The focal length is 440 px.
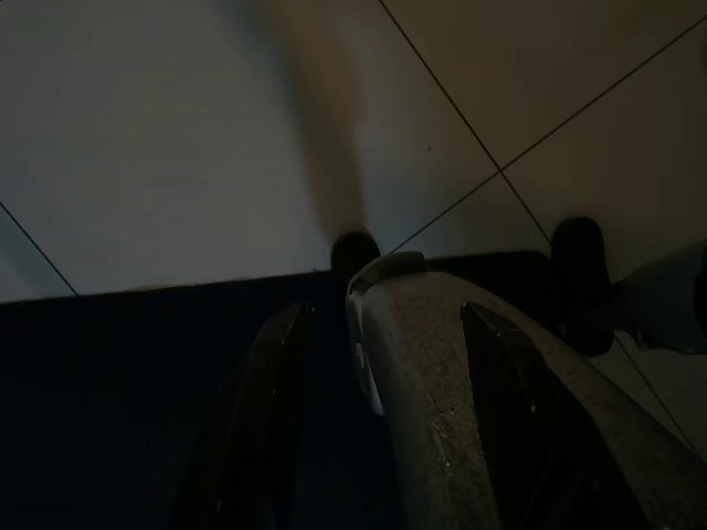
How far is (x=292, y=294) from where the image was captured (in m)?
0.574

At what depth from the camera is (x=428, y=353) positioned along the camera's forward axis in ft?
0.457

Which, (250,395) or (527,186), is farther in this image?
(527,186)

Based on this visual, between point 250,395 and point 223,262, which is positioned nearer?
point 250,395

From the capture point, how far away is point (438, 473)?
4.10 inches

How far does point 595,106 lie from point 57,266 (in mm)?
738

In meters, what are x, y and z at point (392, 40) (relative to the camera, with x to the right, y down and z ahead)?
(0.048, -0.278, 0.543)

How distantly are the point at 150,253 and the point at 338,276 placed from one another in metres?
0.252

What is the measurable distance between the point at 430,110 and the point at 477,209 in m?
0.141

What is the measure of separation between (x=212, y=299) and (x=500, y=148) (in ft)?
1.381

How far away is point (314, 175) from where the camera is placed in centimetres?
57.1

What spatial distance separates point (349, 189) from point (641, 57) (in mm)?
408

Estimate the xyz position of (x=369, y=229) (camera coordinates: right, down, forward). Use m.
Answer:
(0.020, -0.048, 0.584)

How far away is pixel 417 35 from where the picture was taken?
1.775 ft

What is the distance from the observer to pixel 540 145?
57.3 centimetres

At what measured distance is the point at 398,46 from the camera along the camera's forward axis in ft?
1.788

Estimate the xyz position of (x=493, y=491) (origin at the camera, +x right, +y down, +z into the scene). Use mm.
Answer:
(29, 48, 93)

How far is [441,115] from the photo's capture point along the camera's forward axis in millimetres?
564

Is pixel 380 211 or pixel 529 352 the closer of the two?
pixel 529 352

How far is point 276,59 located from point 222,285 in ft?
0.953

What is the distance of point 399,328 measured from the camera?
161mm
